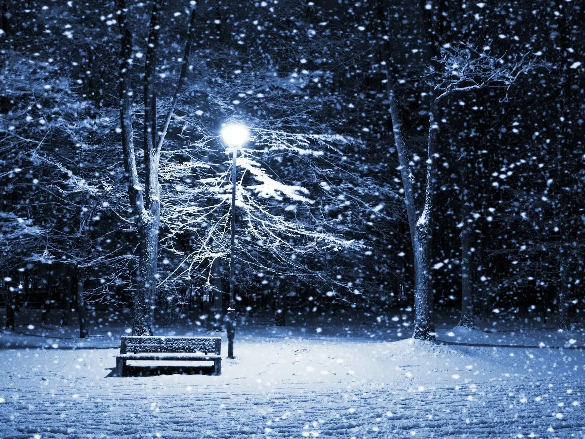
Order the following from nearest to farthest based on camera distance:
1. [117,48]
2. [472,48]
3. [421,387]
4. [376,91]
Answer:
1. [421,387]
2. [472,48]
3. [117,48]
4. [376,91]

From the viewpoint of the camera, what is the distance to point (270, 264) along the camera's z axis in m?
21.2

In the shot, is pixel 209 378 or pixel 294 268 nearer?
pixel 209 378

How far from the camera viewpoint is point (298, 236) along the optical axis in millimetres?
19739

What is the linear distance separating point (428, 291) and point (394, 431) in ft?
27.9

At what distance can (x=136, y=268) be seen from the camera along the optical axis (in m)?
19.7

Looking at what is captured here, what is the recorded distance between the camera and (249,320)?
29.5 meters

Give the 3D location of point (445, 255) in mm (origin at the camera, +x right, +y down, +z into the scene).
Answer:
(9369, 2191, 35376)

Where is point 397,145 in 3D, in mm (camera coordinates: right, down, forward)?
(2903, -2045, 16036)

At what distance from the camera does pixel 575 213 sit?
25266 millimetres

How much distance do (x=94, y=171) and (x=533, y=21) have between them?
1686 centimetres

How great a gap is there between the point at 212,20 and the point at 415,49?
7.17 m

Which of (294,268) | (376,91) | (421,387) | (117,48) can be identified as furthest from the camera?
(376,91)

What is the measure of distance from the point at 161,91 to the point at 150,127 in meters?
3.37

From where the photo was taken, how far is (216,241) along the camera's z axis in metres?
18.1

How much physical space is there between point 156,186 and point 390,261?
12743 millimetres

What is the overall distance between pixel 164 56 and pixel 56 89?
3185mm

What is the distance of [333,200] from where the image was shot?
67.8 feet

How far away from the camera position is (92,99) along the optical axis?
18219 mm

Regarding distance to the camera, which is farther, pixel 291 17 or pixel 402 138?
pixel 291 17

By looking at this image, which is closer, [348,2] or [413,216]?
[413,216]

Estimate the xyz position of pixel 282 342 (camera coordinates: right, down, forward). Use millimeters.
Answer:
(-303, 3801, 18041)

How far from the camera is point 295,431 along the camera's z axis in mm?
6889
